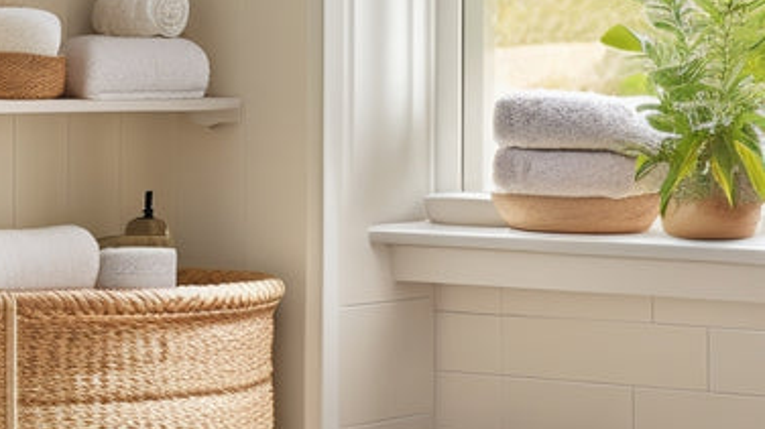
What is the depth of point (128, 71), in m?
5.248
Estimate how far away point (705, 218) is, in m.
4.904
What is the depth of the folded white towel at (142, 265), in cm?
503.1
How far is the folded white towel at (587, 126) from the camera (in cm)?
508.5
